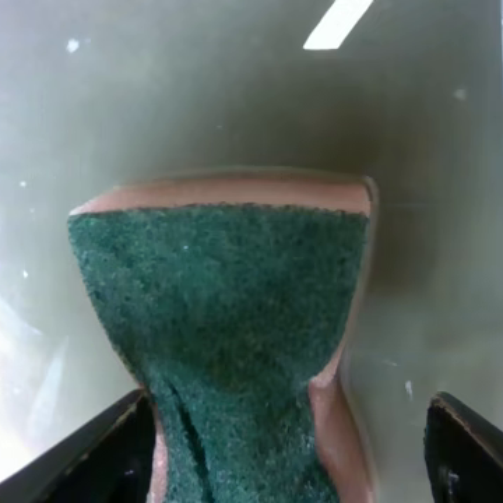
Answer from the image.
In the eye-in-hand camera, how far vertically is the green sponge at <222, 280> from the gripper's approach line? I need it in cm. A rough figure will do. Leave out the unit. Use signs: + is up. 3
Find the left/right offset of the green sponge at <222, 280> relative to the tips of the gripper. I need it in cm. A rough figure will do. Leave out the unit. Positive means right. -1
